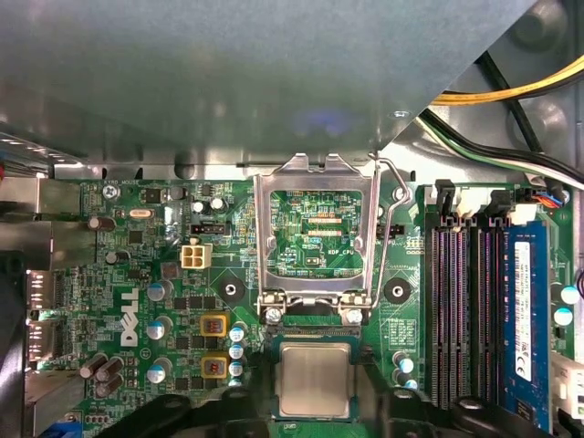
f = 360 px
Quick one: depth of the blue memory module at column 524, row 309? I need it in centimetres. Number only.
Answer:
14
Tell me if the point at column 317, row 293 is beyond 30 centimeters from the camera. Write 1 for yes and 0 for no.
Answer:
0
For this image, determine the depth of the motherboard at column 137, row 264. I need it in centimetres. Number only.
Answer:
16
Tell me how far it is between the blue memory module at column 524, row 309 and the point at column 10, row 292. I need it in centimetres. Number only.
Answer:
18
